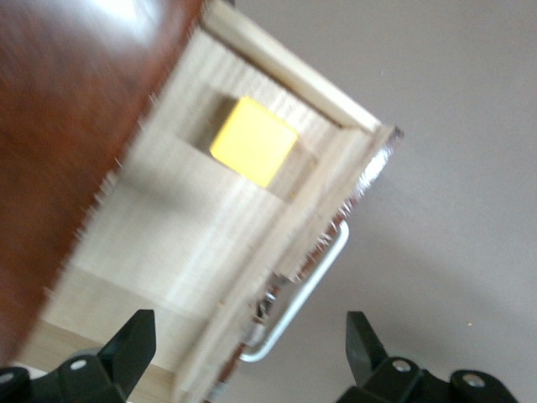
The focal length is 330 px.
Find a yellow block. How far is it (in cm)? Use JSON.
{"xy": [254, 142], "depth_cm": 23.4}
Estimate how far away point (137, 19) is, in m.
0.176
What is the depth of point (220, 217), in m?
0.303
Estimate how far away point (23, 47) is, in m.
0.174
